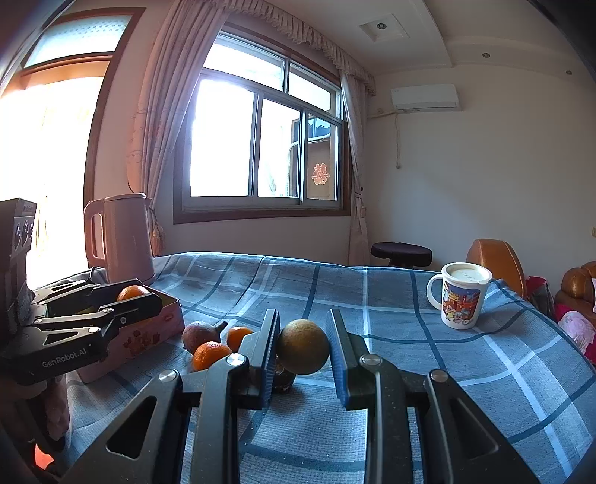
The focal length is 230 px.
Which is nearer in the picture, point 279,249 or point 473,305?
point 473,305

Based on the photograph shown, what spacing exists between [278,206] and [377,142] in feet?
5.135

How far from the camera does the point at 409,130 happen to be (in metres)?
2.080

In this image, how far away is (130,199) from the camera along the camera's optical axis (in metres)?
0.412

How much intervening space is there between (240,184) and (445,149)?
6.777 feet

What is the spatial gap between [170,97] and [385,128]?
90.80 inches

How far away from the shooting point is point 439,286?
1.258ft

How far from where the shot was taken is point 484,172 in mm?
1617

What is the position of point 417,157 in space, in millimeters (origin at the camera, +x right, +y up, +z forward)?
(1269, 1075, 2094)

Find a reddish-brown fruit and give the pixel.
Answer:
(201,335)

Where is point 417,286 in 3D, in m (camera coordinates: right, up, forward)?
(0.237, -0.061, 0.421)

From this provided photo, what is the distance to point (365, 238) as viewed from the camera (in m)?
2.461

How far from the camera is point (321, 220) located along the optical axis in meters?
2.145

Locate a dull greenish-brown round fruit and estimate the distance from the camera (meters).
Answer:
(304, 346), 0.098 meters

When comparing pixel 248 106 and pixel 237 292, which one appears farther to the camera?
pixel 248 106

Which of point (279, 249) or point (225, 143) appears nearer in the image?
point (225, 143)

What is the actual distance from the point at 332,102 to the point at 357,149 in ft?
2.270

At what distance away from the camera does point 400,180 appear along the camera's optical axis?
2.283m

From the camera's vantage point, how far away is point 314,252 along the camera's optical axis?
2.139m
